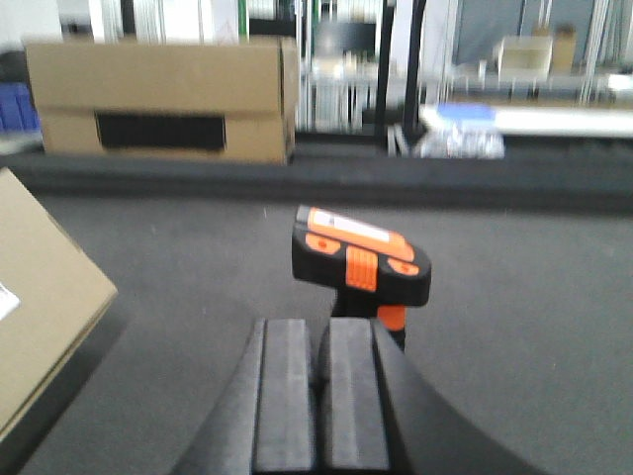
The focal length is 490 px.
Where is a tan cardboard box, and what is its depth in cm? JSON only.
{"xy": [129, 96], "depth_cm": 92.1}
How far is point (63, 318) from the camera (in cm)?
41.1
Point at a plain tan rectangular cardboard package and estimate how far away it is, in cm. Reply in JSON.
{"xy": [64, 294], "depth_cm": 42.0}
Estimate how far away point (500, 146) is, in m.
1.60
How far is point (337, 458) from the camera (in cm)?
7.5
